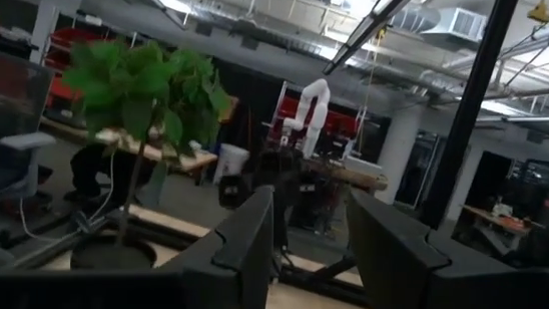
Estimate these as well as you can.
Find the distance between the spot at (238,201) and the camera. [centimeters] 61 cm
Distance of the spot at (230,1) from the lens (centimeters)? 452 cm
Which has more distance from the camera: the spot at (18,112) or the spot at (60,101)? The spot at (60,101)
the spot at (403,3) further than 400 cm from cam No
